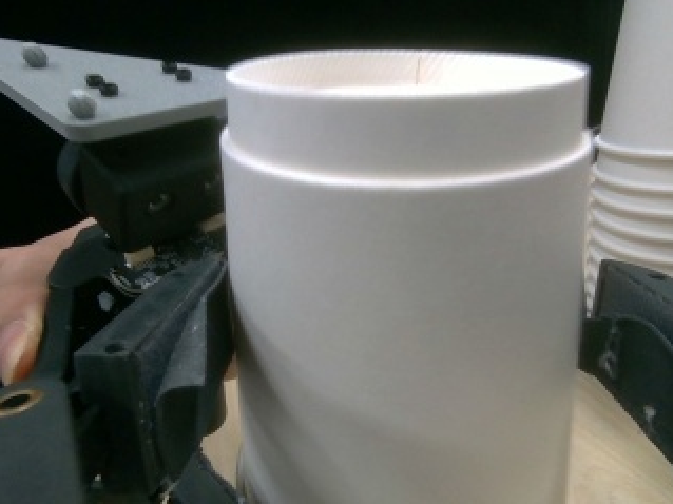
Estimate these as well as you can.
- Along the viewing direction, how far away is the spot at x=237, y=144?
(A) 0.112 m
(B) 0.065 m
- (B) 0.065 m
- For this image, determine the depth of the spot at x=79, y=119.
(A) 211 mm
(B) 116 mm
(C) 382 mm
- (B) 116 mm
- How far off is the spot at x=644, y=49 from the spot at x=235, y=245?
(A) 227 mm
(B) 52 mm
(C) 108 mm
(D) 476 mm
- (A) 227 mm
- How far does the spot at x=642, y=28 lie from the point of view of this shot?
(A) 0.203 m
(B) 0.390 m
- (A) 0.203 m
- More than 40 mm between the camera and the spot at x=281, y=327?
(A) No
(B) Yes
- (B) Yes
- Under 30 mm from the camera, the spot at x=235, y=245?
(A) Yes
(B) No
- (B) No
